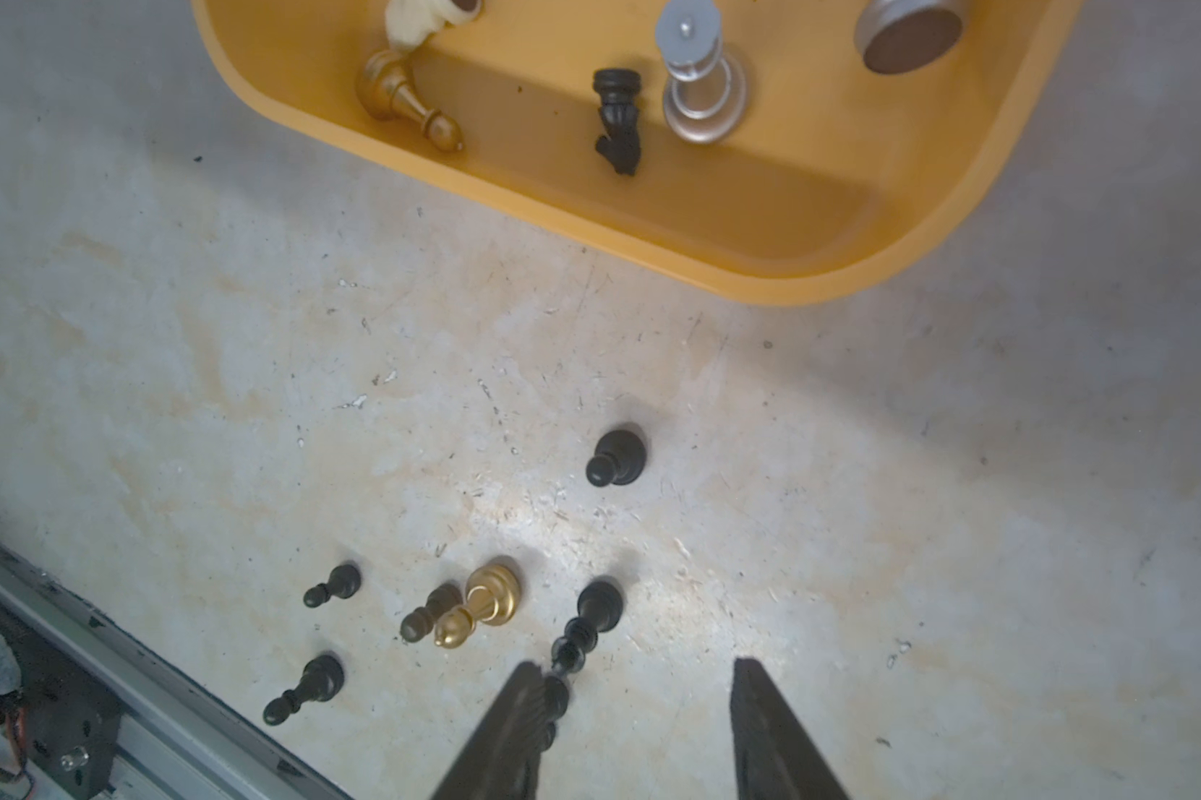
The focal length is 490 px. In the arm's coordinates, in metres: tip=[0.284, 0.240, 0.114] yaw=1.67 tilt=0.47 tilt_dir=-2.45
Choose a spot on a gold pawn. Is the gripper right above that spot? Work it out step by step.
Gold pawn: at (491, 587)
Going straight down, the gripper lands at: (713, 502)
Gap right in the image: about -0.093 m
Gap up in the image: about -0.040 m
Image right, in the arm's axes = (cos(yaw), sin(yaw)) = (cos(1.67), sin(1.67)) = (-0.099, 0.995)
Image up, in the arm's axes = (-sin(yaw), cos(yaw)) = (-0.995, -0.099)
Move = gap right * image right + gap up * image up = -0.093 * (-0.099, 0.995) + (-0.040) * (-0.995, -0.099) = (0.049, -0.089) m
Target = tip + move = (0.284, 0.240) + (0.049, -0.089) = (0.333, 0.151) m
Distance to move = sqrt(0.049^2 + (-0.089)^2) = 0.102 m
Lined up (within 0.02 m)? 0.102 >= 0.02, so no
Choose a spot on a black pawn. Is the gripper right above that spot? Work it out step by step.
Black pawn: at (322, 678)
Going straight down, the gripper lands at: (713, 502)
Gap right in the image: about -0.193 m
Gap up in the image: about -0.098 m
Image right, in the arm's axes = (cos(yaw), sin(yaw)) = (cos(1.67), sin(1.67)) = (-0.099, 0.995)
Image up, in the arm's axes = (-sin(yaw), cos(yaw)) = (-0.995, -0.099)
Move = gap right * image right + gap up * image up = -0.193 * (-0.099, 0.995) + (-0.098) * (-0.995, -0.099) = (0.117, -0.182) m
Target = tip + move = (0.284, 0.240) + (0.117, -0.182) = (0.401, 0.058) m
Distance to move = sqrt(0.117^2 + (-0.182)^2) = 0.216 m
Lined up (within 0.02 m)? 0.216 >= 0.02, so no
